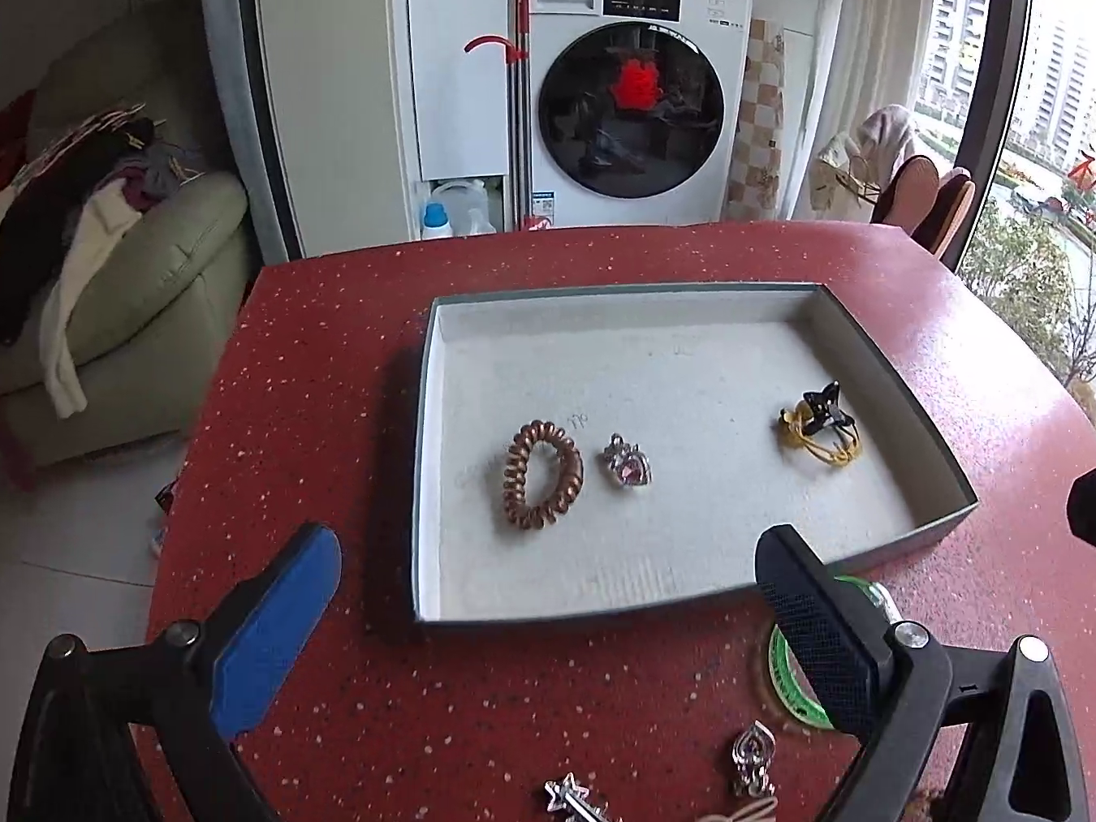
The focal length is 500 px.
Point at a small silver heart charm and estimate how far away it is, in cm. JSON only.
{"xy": [627, 462], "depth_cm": 24.6}
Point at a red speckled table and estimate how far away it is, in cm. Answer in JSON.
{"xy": [346, 704], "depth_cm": 16.9}
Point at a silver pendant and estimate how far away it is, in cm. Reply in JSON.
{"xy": [753, 762], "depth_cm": 14.6}
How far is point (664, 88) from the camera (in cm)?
108.7
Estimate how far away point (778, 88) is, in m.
1.15
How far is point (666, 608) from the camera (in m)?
0.18
